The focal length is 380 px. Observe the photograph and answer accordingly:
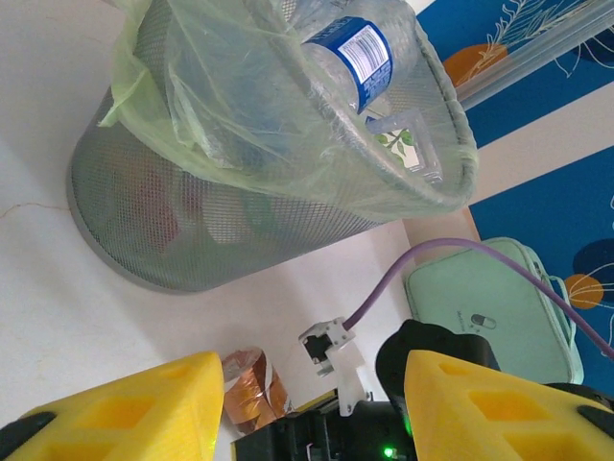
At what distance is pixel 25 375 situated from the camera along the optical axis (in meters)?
0.27

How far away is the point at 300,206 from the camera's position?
0.23m

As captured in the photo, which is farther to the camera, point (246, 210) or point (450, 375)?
point (246, 210)

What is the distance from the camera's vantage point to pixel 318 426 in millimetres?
279

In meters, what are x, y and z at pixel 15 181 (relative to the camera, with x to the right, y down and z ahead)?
(-0.247, -0.041, 0.316)

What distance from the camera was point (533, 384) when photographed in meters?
0.07

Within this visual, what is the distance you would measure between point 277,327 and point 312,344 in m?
0.15

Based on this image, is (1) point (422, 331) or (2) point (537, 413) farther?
(1) point (422, 331)

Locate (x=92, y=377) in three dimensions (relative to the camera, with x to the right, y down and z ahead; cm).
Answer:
(-17.5, 12.0, 30.3)

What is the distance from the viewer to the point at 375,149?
172 mm

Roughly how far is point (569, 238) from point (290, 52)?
735 millimetres

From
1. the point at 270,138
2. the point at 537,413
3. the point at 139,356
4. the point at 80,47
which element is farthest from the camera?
the point at 80,47

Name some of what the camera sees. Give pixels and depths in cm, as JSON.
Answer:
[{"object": "bin", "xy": [192, 230], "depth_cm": 27.2}, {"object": "blue label", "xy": [360, 58], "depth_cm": 22.2}, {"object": "brown bottle", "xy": [251, 384], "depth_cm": 34.1}, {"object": "case", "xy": [489, 307], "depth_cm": 61.7}]

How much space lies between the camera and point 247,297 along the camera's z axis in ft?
1.48

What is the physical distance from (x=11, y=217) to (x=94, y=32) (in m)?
0.25

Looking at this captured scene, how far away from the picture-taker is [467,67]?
77.5 centimetres

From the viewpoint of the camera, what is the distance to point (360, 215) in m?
0.23

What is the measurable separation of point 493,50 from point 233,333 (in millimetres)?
728
